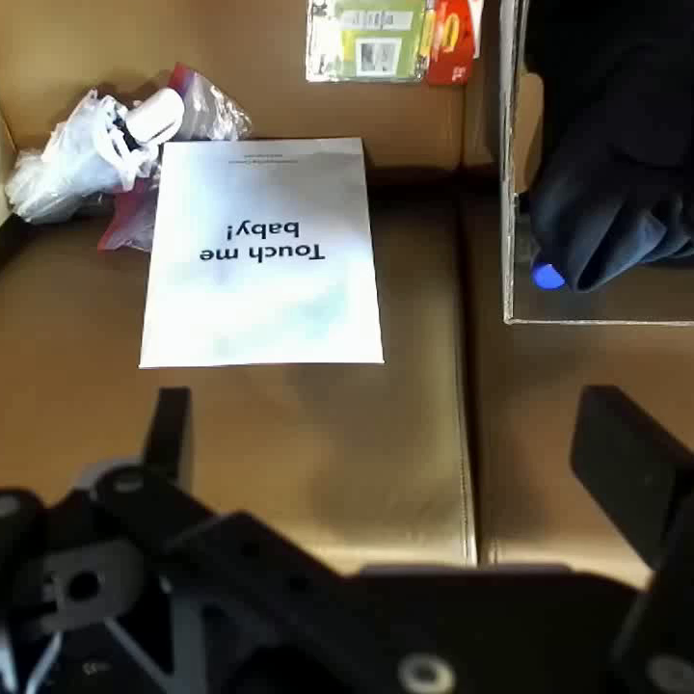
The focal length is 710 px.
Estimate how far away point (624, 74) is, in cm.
50.2
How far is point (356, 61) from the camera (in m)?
0.737
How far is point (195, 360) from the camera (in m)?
0.671
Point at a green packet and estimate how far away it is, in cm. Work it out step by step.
Pixel: (364, 32)
Edges: (306, 40), (419, 40)
Size in pixels = 419 - 306 = 113 px
Physical size: about 11.4 cm
Depth = focal length * physical size / size in pixels = 710 * 11.4 / 113 = 71.6 cm
